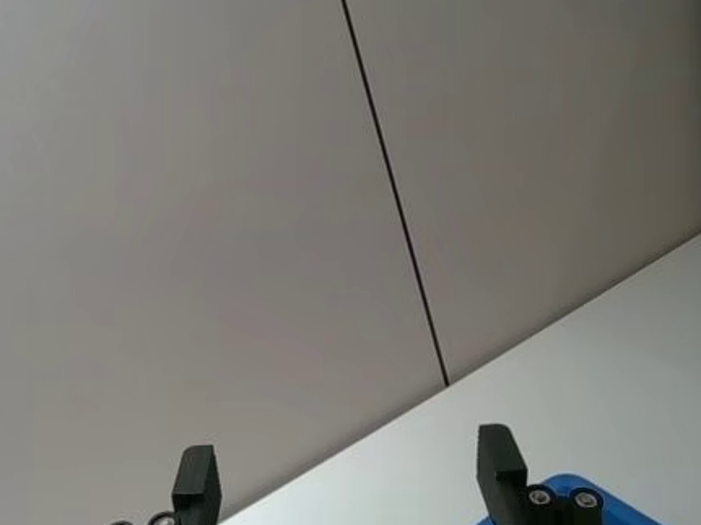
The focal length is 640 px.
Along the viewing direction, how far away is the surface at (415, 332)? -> Around 593 millimeters.
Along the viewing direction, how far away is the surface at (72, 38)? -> Around 411 millimeters.
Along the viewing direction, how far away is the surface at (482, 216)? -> Around 607 millimeters.
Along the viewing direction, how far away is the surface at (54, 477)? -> Around 454 millimeters.
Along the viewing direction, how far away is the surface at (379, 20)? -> Around 519 millimeters.
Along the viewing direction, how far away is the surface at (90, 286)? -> Around 445 millimeters.
